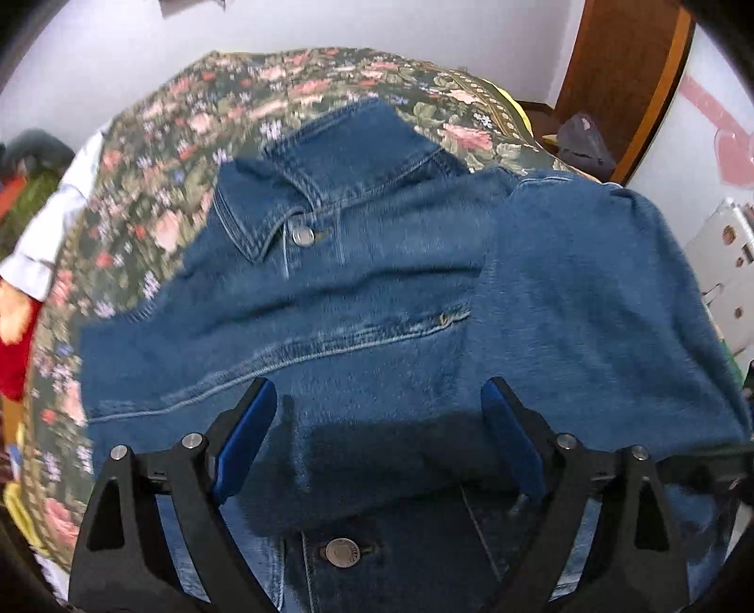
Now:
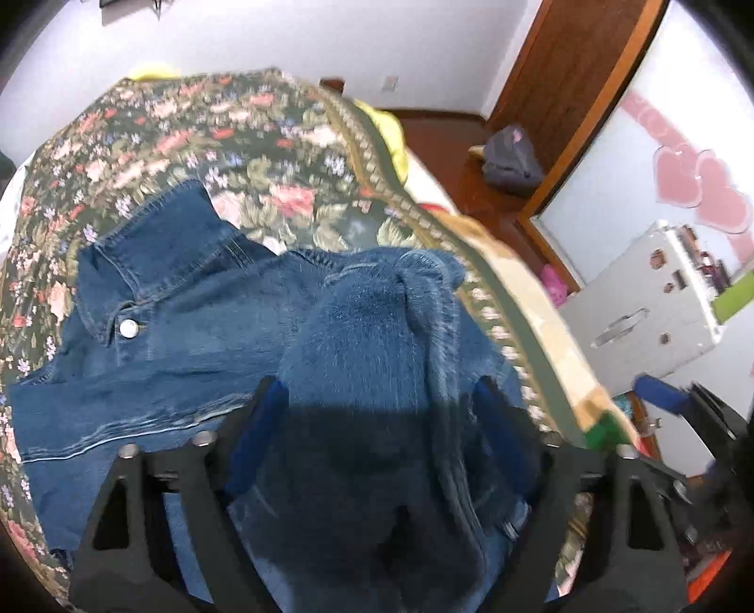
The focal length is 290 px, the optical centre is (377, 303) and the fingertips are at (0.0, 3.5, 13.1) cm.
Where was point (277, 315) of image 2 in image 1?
[497, 222]
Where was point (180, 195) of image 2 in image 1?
[370, 108]
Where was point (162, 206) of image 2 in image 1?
[352, 114]
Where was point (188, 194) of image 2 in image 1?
[378, 108]
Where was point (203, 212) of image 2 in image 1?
[398, 125]
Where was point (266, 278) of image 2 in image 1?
[479, 188]
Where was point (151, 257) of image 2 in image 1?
[337, 163]
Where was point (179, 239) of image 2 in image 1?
[374, 147]
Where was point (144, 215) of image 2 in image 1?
[328, 122]
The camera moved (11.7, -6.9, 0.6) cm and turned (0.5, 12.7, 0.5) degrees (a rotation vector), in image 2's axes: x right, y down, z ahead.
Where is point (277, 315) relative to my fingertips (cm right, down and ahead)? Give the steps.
Match in image 1: (497, 222)
Lens distortion: too large to triangulate
Depth ≈ 20.4 cm
Right of the camera ≈ -7.4 cm
Down from the camera ≈ 0.8 cm
From the fingertips = (right, down, depth) - fingertips = (-7.4, 0.8, 20.4) - (0.0, 3.5, 13.1) = (-7.4, -2.7, 7.3) cm
Would closing now pinch that exact spot? no
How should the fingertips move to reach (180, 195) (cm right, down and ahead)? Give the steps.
Match in image 1: (370, 108)
Lens distortion: too large to triangulate
Depth ≈ 19.3 cm
Right of the camera ≈ -16.9 cm
Down from the camera ≈ -9.2 cm
From the fingertips = (right, down, depth) - fingertips = (-16.9, -9.2, 19.3) - (0.0, 3.5, 13.1) = (-16.9, -12.7, 6.2) cm
Would closing now pinch that exact spot? no
